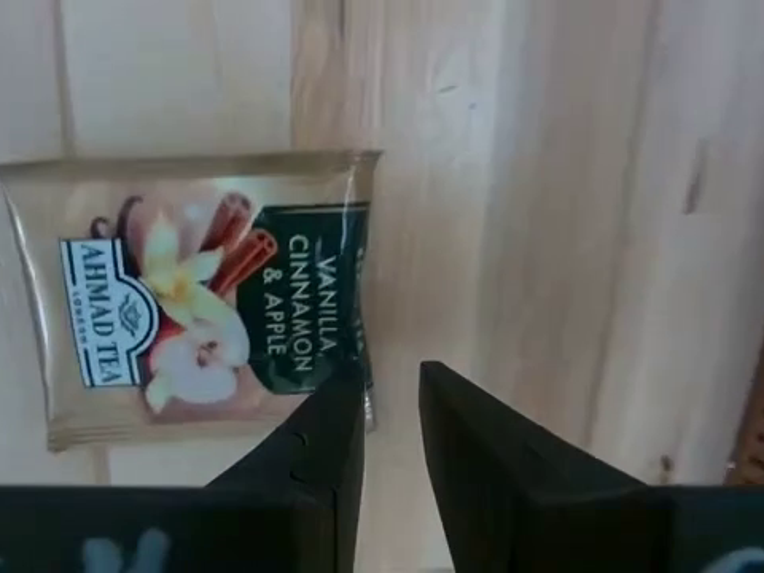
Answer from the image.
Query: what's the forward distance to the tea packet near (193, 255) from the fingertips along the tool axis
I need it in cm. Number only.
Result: 0.9
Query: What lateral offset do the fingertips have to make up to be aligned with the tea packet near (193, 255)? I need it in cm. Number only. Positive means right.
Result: -4.2
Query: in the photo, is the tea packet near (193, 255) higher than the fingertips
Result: yes
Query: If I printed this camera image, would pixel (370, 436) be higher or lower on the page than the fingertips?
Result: lower
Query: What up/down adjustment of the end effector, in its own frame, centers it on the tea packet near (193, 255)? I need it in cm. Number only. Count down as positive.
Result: -2.4
